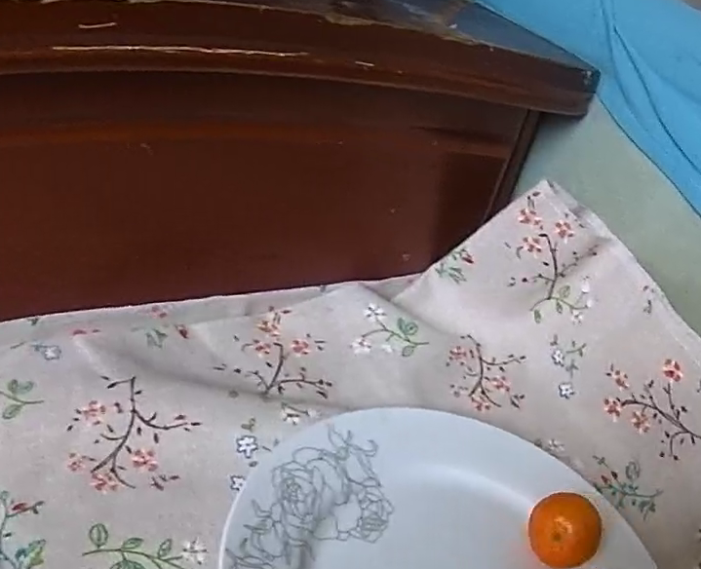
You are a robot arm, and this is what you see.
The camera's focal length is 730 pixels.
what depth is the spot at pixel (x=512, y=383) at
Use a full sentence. Looking through the camera, the spot at pixel (x=512, y=383) is about 39.8 centimeters away.
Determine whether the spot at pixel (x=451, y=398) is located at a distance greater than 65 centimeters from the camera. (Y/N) N
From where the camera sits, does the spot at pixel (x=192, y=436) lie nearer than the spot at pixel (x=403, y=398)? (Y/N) Y
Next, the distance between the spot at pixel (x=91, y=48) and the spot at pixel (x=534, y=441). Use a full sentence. From the spot at pixel (x=91, y=48) to the spot at pixel (x=534, y=441) it is 28.0 centimeters.
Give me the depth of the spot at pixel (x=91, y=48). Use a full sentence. The picture puts the spot at pixel (x=91, y=48) at a depth of 24.1 centimeters.
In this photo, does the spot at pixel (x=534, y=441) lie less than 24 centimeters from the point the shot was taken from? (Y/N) N
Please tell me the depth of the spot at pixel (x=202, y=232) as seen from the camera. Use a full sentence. Measured from the camera, the spot at pixel (x=202, y=232) is 33.9 centimeters away.
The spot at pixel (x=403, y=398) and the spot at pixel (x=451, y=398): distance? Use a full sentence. distance from the spot at pixel (x=403, y=398) to the spot at pixel (x=451, y=398) is roughly 3.1 centimeters
